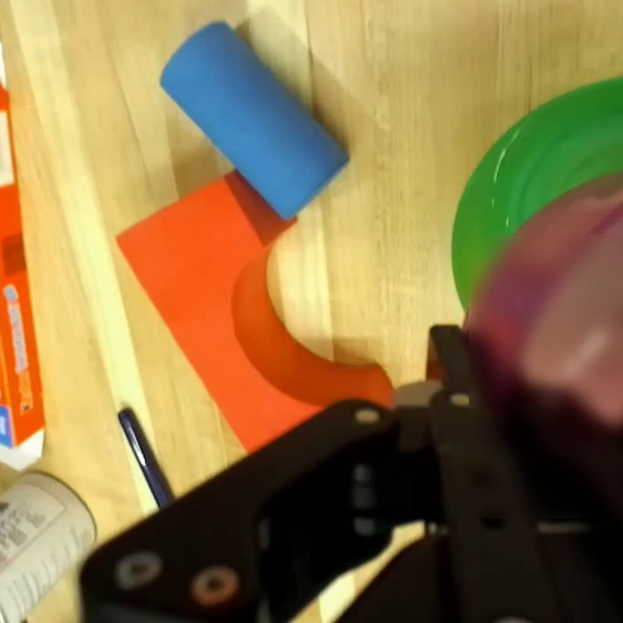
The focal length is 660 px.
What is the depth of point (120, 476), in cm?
47.4
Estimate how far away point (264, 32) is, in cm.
28.6
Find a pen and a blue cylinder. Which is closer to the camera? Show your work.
Pen: pixel (139, 445), depth ≈ 43.9 cm
Blue cylinder: pixel (219, 83), depth ≈ 26.8 cm
Compare the depths: 26.8 < 43.9
Answer: blue cylinder
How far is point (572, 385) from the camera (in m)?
0.19
